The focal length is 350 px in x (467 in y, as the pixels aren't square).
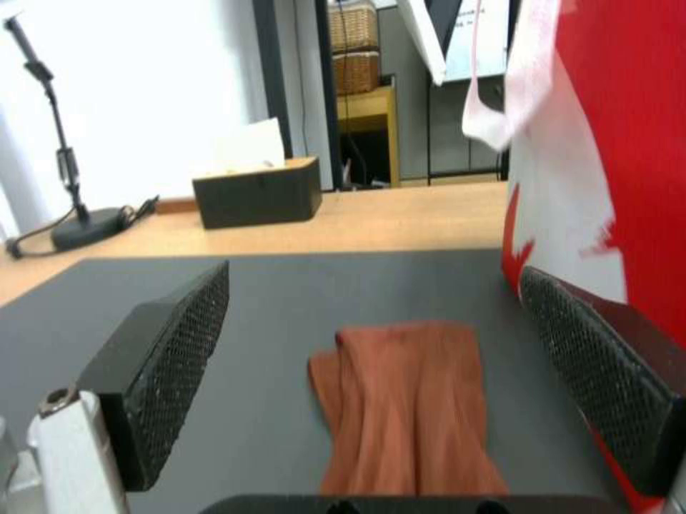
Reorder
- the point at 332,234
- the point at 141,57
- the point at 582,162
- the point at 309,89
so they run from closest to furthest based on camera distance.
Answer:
the point at 582,162
the point at 332,234
the point at 141,57
the point at 309,89

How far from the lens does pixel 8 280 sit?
0.63m

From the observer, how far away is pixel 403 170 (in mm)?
2780

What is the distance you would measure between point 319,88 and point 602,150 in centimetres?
113.1

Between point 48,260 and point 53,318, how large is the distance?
0.27 m

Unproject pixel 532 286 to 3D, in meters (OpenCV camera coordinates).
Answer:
(0.062, 0.007, 0.115)

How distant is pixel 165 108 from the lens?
81.6 cm

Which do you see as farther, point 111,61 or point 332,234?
point 111,61

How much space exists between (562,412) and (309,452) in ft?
0.62

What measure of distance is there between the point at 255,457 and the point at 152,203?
0.73m

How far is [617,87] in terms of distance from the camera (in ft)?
0.55

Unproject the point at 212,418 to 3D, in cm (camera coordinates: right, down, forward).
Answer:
(-11.3, 10.4, 29.7)

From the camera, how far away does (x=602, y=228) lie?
7.46 inches

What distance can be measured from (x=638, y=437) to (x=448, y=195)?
635mm

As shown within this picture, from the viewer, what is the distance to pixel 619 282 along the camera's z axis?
0.593 feet

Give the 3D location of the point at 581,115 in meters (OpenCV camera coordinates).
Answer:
(0.133, -0.060, 0.194)

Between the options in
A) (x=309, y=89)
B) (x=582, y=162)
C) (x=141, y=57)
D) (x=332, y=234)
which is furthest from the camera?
(x=309, y=89)

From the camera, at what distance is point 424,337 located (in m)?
0.32

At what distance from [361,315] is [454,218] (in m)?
0.27

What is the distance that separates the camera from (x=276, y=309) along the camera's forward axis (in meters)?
0.43

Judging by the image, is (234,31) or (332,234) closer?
(332,234)

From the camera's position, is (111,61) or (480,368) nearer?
(480,368)

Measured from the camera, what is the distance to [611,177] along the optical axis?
178 millimetres
